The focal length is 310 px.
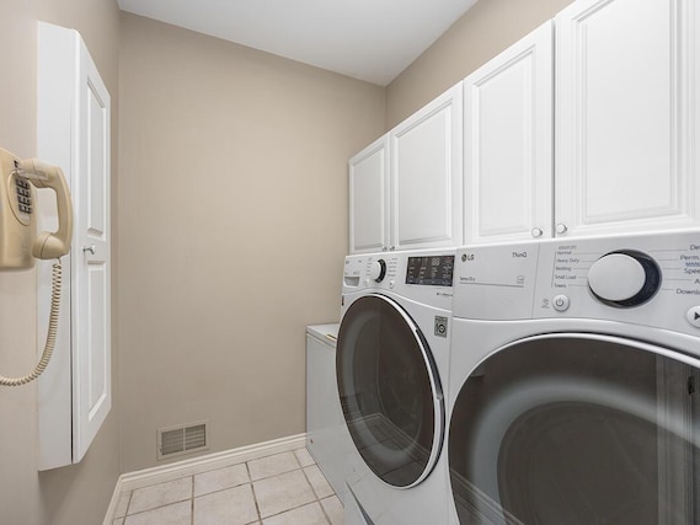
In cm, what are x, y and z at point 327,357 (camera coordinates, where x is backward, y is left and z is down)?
(-170, 12, 52)

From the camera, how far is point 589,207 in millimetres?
882

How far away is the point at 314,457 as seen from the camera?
1875 mm

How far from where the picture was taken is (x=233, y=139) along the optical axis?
1852 millimetres

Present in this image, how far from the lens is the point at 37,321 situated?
30.3 inches

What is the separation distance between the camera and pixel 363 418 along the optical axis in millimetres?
1135

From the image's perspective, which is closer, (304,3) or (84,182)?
(84,182)

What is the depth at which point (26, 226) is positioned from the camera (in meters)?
0.59

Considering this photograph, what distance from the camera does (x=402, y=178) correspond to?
1.62 m

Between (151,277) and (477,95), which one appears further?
(151,277)

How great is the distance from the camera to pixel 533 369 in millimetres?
535

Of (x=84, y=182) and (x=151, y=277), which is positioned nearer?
(x=84, y=182)

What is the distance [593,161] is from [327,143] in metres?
1.60

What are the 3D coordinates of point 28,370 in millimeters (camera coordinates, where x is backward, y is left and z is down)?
(-731, 775, 260)

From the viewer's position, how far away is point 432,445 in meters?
0.80

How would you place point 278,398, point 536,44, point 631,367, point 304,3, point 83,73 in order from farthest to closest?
point 278,398 → point 304,3 → point 536,44 → point 83,73 → point 631,367

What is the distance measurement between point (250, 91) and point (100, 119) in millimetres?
1044

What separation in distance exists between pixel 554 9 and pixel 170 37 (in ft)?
6.23

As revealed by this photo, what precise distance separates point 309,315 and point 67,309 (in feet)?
4.49

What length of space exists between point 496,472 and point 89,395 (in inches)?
42.9

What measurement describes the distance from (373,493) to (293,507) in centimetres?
72

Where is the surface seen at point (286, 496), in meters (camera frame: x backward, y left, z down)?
(-1.57, 0.33, 1.19)

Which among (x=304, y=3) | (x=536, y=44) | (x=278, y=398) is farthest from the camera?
(x=278, y=398)
